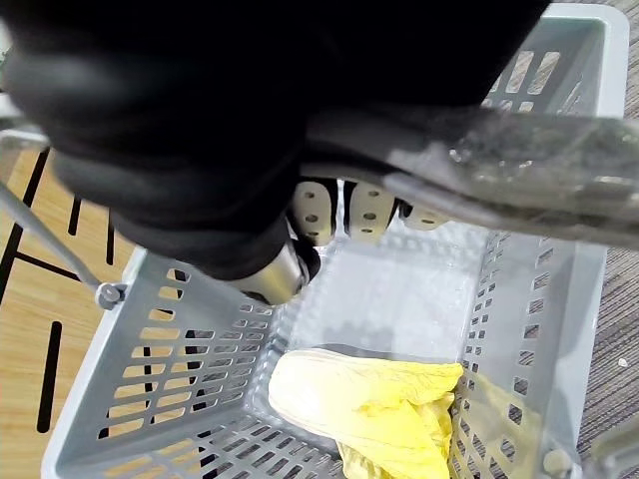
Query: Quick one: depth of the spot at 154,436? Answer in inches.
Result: 10.1 inches
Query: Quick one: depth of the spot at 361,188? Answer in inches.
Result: 3.5 inches
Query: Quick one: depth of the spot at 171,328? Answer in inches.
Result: 9.8 inches
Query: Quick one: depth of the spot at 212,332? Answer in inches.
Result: 11.4 inches
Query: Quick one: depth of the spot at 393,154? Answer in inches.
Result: 2.4 inches
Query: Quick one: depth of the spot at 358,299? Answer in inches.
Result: 14.0 inches
